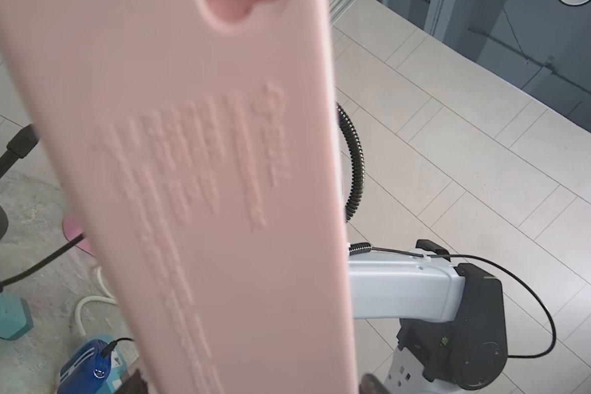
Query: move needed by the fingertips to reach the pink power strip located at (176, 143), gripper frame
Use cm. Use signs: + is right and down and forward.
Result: [-1.2, -7.2, -1.3]
